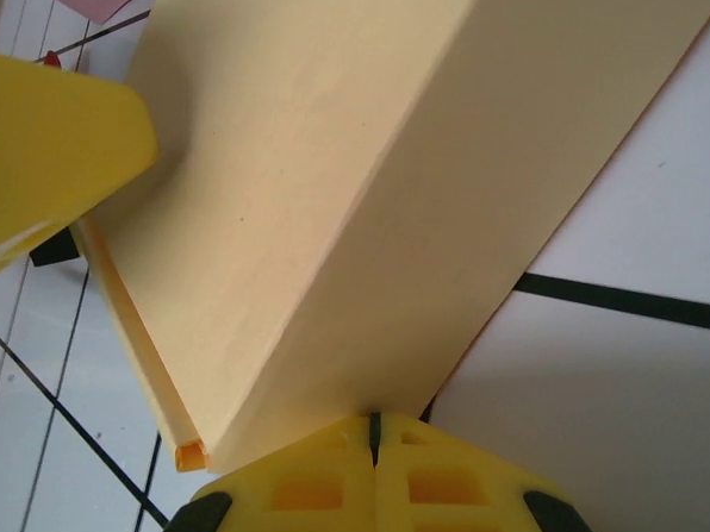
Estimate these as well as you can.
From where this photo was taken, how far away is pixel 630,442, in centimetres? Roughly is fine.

around 7 cm

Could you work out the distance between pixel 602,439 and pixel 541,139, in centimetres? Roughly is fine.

around 5 cm

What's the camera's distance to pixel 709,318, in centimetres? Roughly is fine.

around 7 cm

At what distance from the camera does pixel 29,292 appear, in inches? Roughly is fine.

around 11 in

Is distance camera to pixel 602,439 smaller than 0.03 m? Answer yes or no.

no

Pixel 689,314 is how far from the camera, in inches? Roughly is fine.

around 3 in

